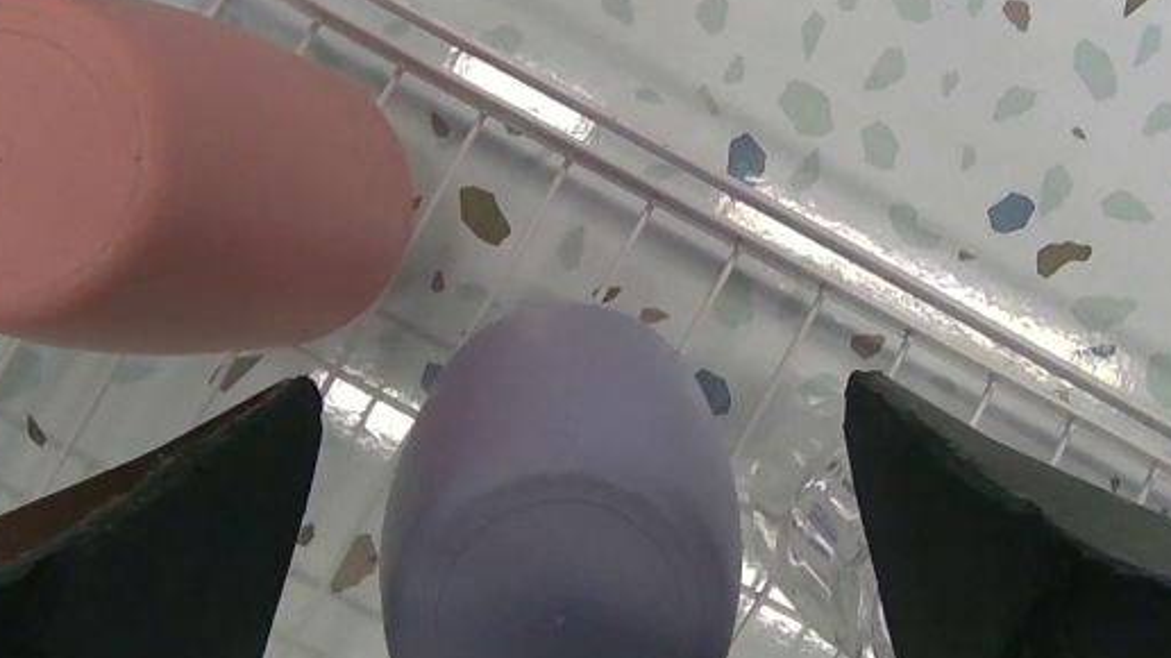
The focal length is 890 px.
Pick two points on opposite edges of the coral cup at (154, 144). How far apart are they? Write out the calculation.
Real span ≈ 6.2 cm
Opposite edges: (154, 3), (154, 352)
Apparent span = 352 − 3 = 349 px
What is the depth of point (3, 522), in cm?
8.9
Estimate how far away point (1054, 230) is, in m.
0.287
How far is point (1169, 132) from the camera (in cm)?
28.9
